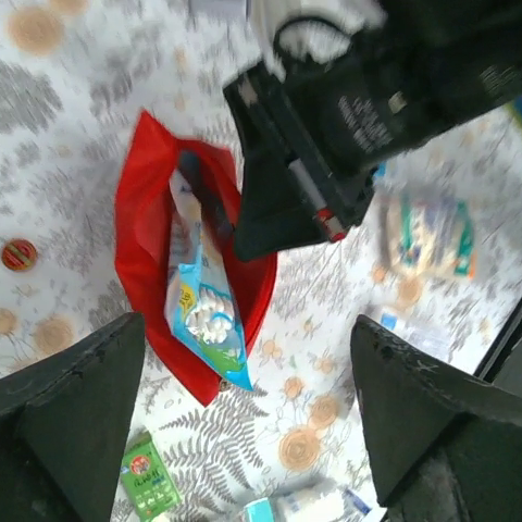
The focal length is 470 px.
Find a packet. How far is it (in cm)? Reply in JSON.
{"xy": [148, 484], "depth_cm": 37.4}
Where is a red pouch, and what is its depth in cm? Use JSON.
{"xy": [145, 207], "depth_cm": 27.9}
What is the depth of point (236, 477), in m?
0.413
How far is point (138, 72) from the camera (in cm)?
40.4
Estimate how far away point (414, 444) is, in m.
0.093
